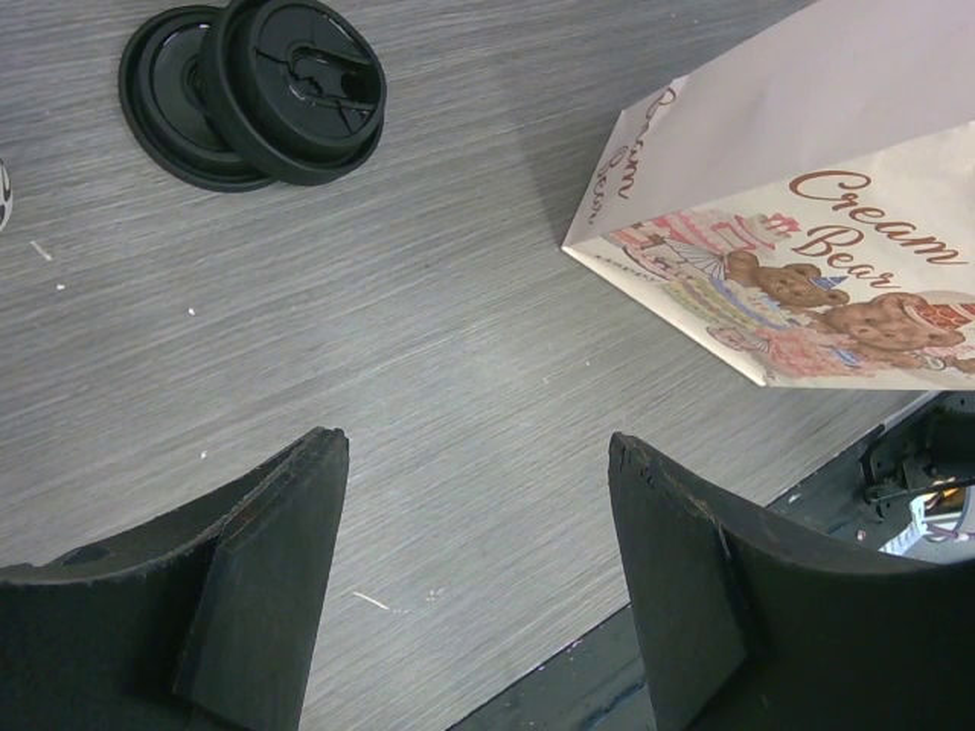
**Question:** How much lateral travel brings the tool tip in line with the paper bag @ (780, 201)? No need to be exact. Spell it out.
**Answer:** thirteen centimetres right

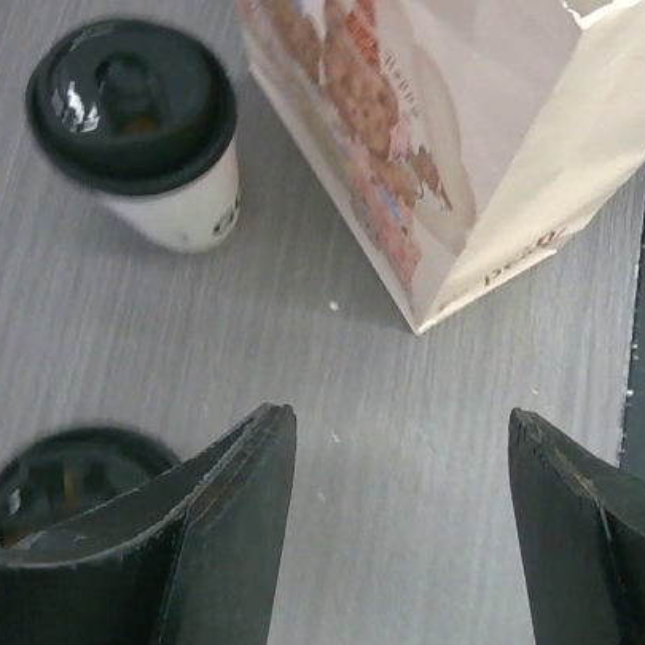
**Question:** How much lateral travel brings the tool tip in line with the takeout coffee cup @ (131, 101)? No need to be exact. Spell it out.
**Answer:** twelve centimetres left

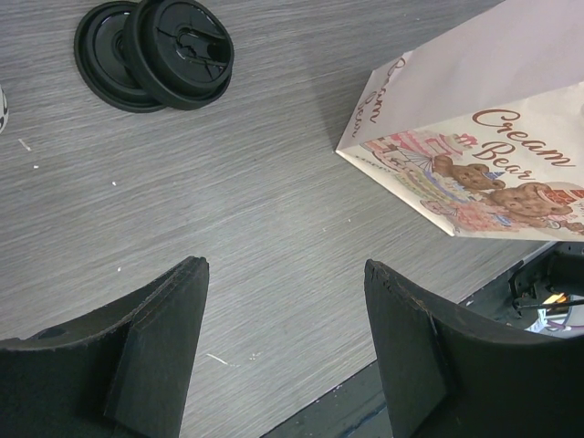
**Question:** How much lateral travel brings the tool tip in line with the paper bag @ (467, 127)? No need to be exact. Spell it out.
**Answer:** thirteen centimetres right

